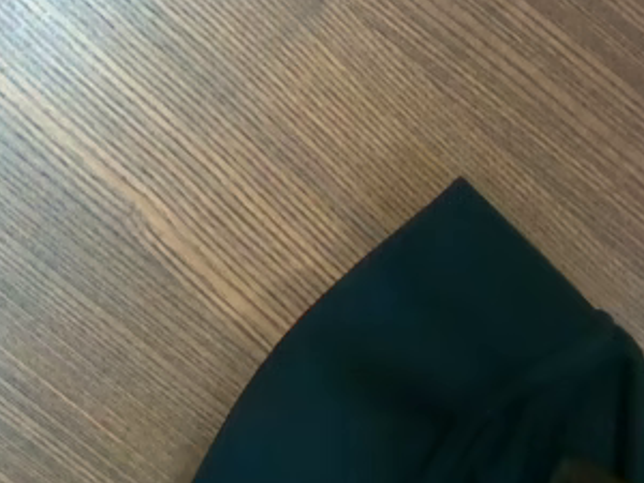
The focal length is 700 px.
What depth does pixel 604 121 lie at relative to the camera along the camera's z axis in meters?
0.236

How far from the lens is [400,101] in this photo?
227 mm

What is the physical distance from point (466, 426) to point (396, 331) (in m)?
0.039

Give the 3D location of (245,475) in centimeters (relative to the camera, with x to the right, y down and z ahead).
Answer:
(-2.5, 7.6, 22.4)

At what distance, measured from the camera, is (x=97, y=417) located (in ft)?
0.734

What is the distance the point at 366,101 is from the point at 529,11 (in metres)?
0.058

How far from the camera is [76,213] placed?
217 mm

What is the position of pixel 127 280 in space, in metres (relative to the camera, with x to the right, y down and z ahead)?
(-0.064, 0.013, 0.221)

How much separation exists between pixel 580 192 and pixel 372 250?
0.069 metres

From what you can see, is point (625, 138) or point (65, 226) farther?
point (625, 138)

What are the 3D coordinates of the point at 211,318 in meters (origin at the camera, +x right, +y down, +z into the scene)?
(-0.037, 0.025, 0.226)

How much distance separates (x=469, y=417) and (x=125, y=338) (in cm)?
11.4

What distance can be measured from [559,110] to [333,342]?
0.102 meters

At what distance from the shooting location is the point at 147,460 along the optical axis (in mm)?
227

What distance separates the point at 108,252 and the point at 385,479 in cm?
11.6

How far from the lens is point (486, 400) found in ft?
0.762

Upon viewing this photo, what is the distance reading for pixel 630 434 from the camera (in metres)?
0.238

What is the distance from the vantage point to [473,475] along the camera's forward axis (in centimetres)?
23.4

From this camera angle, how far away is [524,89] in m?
0.232
